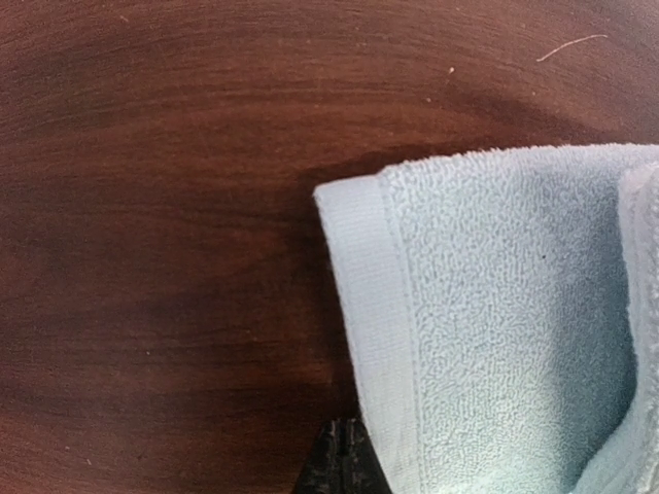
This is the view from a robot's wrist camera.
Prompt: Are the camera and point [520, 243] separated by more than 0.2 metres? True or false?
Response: false

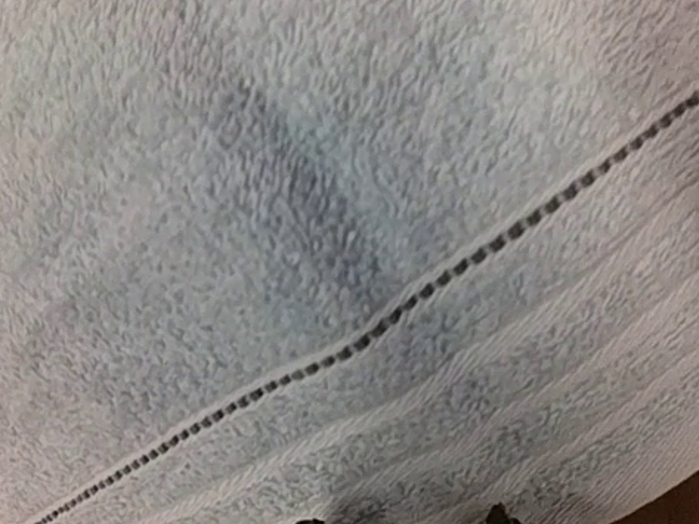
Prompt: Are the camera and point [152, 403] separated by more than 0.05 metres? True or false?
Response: true

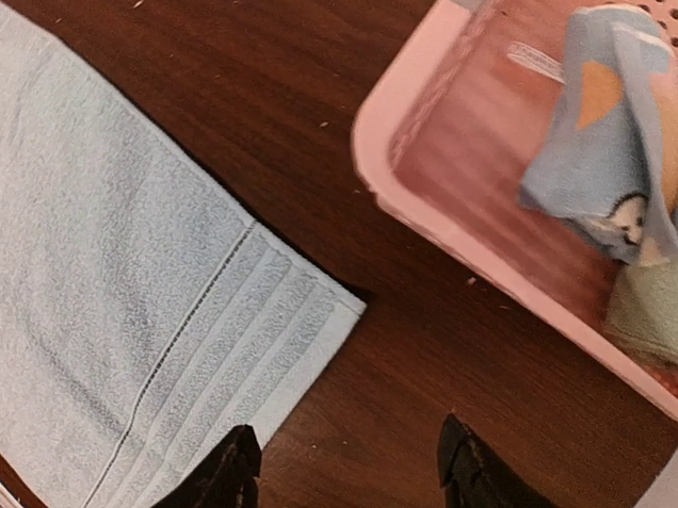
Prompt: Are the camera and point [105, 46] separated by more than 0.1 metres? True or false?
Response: true

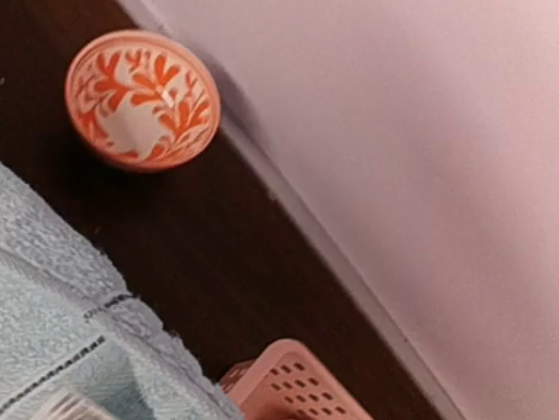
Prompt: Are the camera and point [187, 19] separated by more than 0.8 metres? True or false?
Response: false

